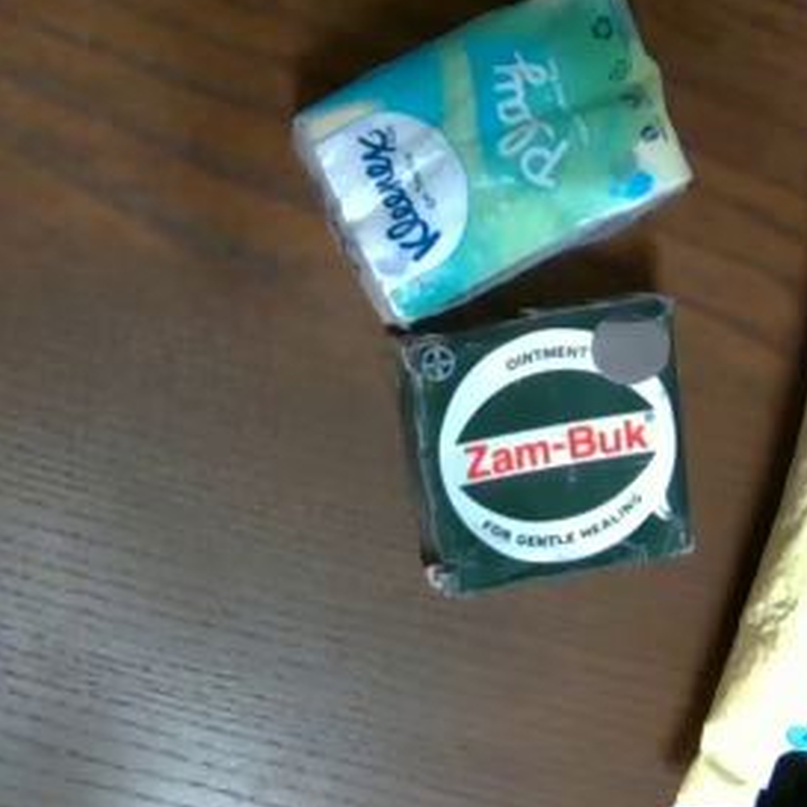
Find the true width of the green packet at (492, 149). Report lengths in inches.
2.0 inches.
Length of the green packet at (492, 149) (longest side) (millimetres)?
76 millimetres.
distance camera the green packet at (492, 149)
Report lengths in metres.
0.203 metres.
